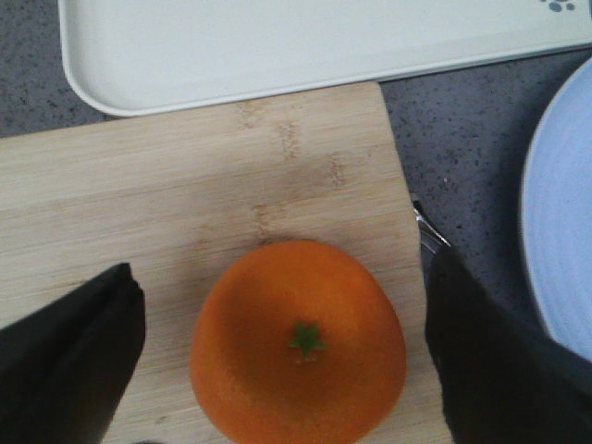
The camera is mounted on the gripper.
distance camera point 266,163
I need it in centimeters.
21.2 centimeters
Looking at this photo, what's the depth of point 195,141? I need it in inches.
8.4 inches
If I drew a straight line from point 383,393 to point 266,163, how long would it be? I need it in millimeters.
112 millimeters
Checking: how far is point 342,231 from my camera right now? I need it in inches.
8.1 inches
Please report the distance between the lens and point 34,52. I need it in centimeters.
23.7 centimeters
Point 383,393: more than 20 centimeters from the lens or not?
Nope
